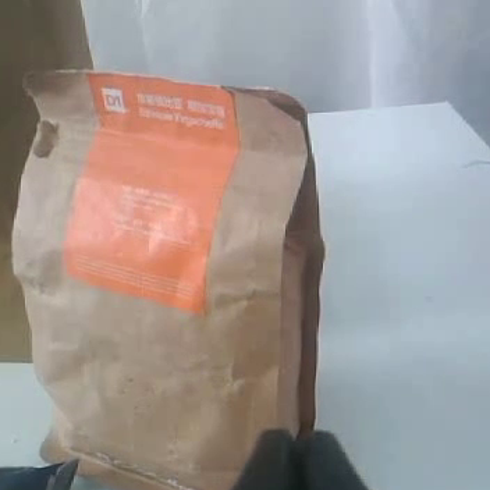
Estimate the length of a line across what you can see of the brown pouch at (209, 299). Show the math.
Real span ≈ 13.5 cm
Endpoints: (23, 289), (318, 305)
Span in pixels = √((318 - 23)² + (305 - 289)²) = 295 px
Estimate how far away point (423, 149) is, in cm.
63.6
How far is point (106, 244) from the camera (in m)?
0.281
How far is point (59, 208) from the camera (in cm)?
28.9
